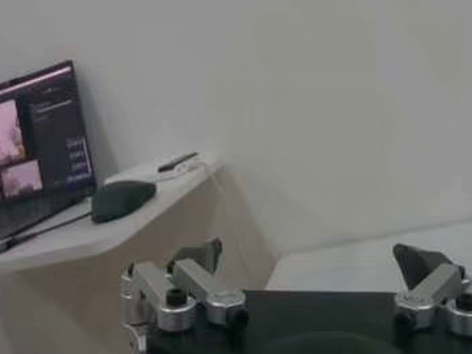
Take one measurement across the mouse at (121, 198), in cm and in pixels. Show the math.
Actual span ~ 8.6 cm
Edge pixels: (93, 208), (155, 187)
Apparent span = sqrt((155 - 93)**2 + (208 - 187)**2) = 65 px
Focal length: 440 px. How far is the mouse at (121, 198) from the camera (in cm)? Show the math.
Depth = focal length * actual span / apparent span = 440 * 8.6 / 65 = 58.2 cm
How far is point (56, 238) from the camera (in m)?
0.56
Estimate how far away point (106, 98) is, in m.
0.85
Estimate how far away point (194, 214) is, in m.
0.85
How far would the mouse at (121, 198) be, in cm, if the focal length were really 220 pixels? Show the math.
Depth = focal length * actual span / apparent span = 220 * 8.6 / 65 = 29.1 cm
